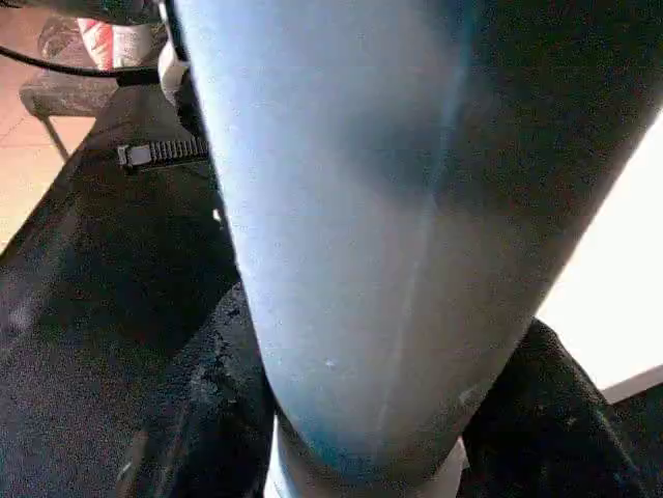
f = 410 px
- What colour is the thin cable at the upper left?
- The cable is black.
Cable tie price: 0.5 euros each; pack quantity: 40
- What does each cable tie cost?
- Each cable tie costs 0.5 euros.
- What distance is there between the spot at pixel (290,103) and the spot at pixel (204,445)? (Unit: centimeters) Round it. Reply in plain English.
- Best guess: 5cm.
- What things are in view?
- There is a big smooth grey tapered object, a dark surface, a ridged black strip, a black cable, a red and white item on a dark seat, and a white flat-sided object.
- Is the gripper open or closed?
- I can't tell, because no gripper jaws can be clearly made out.
